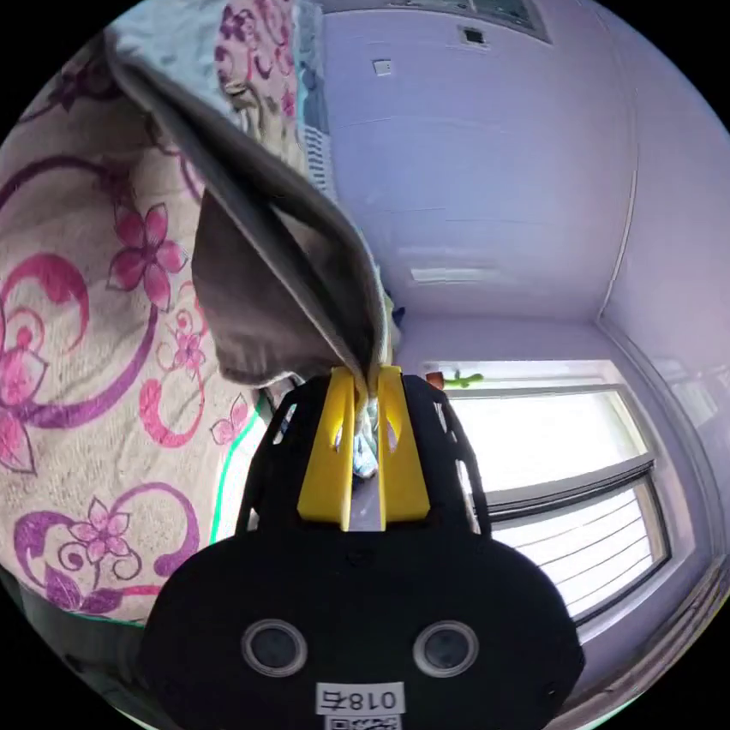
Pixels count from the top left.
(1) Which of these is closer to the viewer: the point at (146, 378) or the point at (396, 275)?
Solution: The point at (146, 378)
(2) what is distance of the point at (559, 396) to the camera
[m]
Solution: 1.29 meters
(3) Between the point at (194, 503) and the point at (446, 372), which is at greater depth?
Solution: The point at (446, 372)
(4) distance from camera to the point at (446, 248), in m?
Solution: 1.43 meters
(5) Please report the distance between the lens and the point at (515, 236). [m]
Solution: 1.31 meters
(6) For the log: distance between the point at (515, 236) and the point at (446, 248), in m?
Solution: 0.49 meters
